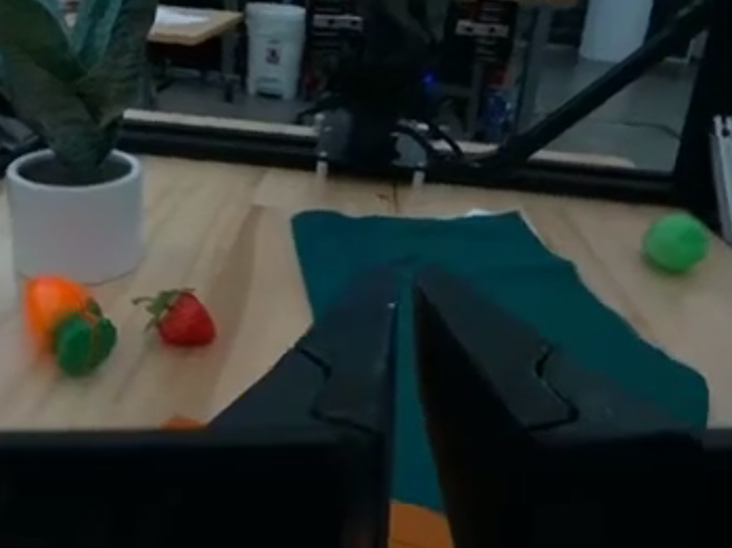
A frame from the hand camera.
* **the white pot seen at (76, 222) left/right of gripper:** Left.
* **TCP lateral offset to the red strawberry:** Left: 110 mm.
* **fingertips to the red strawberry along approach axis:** 269 mm.
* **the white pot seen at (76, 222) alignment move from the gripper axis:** Left: 197 mm; down: 130 mm.
